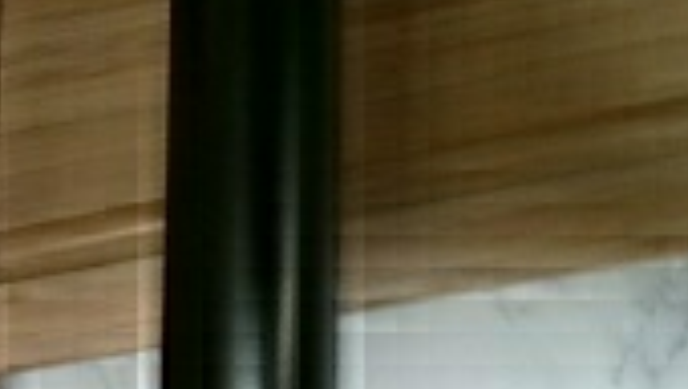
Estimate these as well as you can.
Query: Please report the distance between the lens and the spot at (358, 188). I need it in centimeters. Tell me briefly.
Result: Around 21.9 cm.
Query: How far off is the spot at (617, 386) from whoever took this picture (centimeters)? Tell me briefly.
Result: Close to 22.3 cm.
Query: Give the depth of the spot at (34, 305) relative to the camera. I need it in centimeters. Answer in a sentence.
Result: I'd say 21.5 cm.
